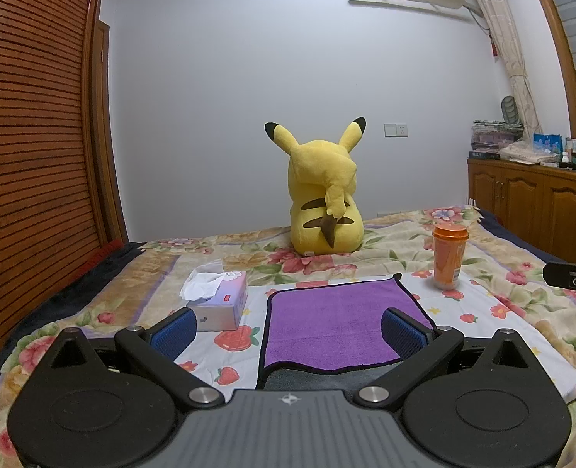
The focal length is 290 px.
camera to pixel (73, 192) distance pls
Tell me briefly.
The estimated depth of pixel (73, 192) from the camera is 726 millimeters.
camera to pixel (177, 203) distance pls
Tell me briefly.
The estimated depth of pixel (177, 203) from the camera is 1865 millimeters.
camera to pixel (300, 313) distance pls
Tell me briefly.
The estimated depth of pixel (300, 313) from the camera is 527 millimeters.
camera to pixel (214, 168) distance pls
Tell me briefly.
The estimated depth of pixel (214, 168) from the camera is 1809 millimeters.
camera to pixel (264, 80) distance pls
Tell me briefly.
The estimated depth of pixel (264, 80) from the camera is 1665 millimeters.
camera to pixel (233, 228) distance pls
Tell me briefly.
The estimated depth of pixel (233, 228) from the camera is 1918 millimeters.
